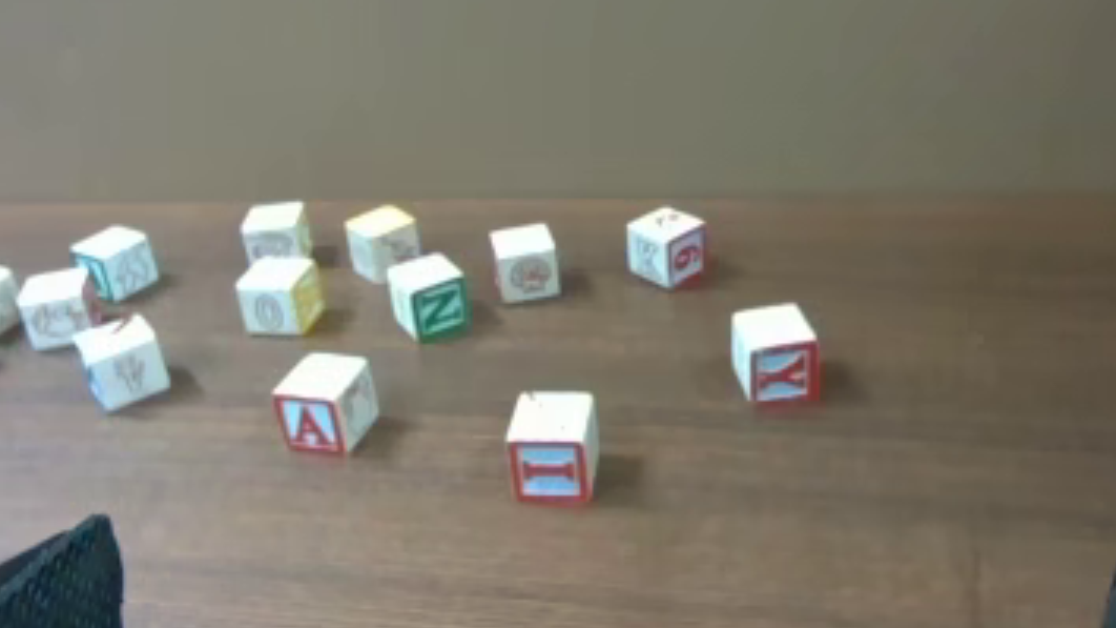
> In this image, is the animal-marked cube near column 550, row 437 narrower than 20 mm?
no
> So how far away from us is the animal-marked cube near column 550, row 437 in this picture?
377 mm
